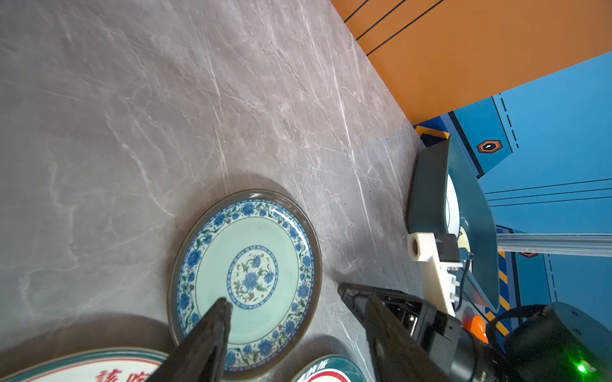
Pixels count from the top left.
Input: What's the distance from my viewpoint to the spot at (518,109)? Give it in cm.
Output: 41.8 cm
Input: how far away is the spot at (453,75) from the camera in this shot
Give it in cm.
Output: 40.8 cm
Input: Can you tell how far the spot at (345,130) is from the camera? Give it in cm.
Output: 33.7 cm
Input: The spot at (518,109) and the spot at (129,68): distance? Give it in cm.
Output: 61.9 cm
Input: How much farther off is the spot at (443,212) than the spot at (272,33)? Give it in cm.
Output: 8.4 cm
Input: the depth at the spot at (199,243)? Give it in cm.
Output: 17.7 cm
